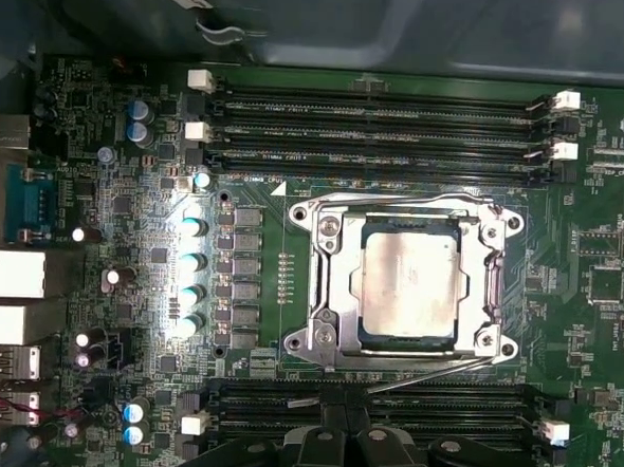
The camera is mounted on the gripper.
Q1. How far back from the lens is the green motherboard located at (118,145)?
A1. About 181 mm

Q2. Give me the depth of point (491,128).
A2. About 183 mm

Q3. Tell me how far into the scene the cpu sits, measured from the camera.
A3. About 176 mm

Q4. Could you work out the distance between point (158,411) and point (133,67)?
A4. About 147 mm

